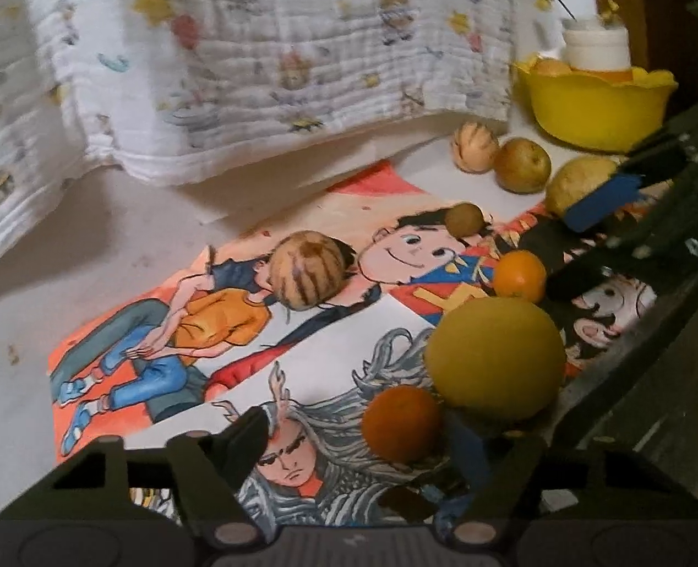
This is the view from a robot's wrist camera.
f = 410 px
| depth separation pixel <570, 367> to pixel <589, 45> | 15.2 centimetres |
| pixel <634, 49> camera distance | 40.8 centimetres |
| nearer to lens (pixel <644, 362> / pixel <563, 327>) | pixel <644, 362> |
